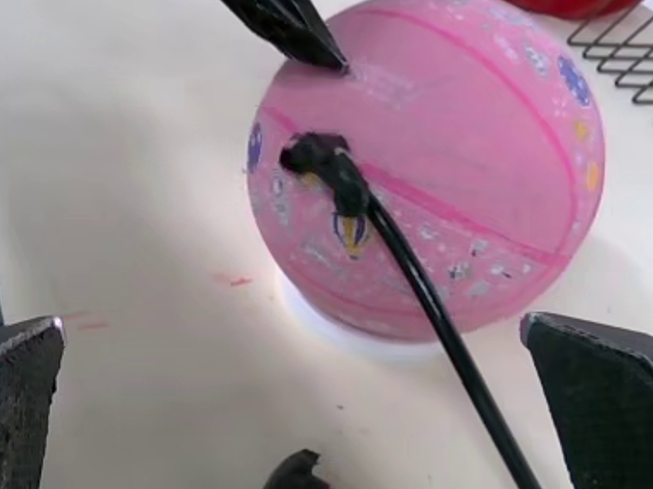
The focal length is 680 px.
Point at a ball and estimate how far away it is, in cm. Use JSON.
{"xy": [464, 111], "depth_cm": 26.8}
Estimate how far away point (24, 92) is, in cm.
51.5
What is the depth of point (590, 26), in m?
0.720
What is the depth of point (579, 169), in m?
0.282
